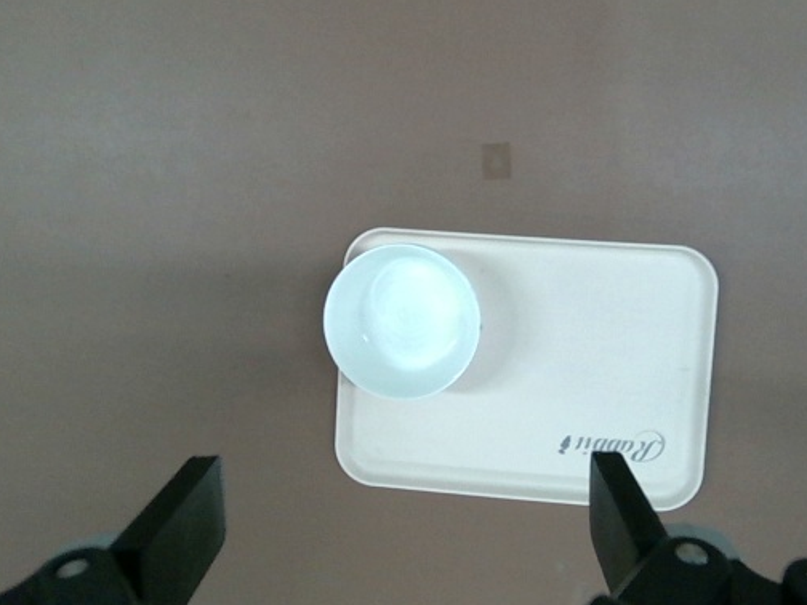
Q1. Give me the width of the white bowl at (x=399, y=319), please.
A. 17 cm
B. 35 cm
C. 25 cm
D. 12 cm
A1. D

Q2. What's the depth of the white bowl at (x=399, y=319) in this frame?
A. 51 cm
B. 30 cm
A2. A

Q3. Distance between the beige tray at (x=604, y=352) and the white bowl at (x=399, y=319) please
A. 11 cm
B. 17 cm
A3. B

